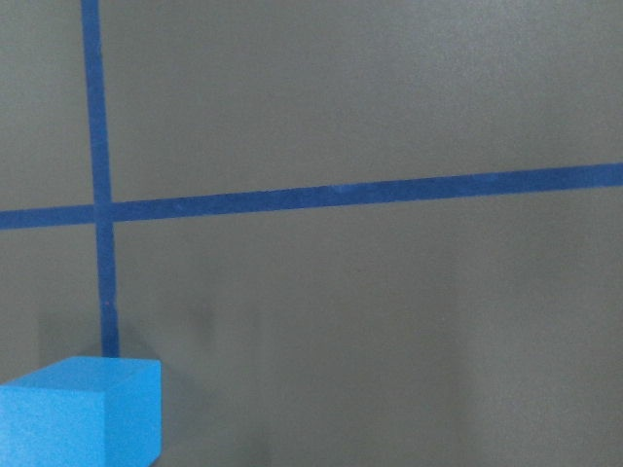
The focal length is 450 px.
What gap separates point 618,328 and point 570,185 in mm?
66

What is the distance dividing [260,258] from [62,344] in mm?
119

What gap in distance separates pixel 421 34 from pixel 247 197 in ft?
0.372

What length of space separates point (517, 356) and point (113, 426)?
0.585 feet

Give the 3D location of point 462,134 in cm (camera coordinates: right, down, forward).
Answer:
(7.0, -4.5, 20.7)

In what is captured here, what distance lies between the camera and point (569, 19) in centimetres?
20.0

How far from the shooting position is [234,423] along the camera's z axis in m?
0.224

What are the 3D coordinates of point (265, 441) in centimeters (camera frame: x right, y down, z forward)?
(-2.3, 10.4, 22.2)

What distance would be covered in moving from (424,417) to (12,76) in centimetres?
27.9

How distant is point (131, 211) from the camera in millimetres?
233

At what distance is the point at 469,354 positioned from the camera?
20.7 cm

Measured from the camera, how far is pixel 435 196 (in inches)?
8.23

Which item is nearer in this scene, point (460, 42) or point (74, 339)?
point (460, 42)

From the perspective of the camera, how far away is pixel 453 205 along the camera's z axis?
20.8 cm

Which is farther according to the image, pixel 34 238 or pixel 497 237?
pixel 34 238

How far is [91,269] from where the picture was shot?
237 millimetres

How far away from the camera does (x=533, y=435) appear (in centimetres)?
20.2

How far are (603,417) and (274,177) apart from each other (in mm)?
185

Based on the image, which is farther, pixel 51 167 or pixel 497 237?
pixel 51 167

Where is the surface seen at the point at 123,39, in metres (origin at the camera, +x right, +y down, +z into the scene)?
(-0.098, -0.101, 0.234)

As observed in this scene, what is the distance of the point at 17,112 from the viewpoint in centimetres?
24.4
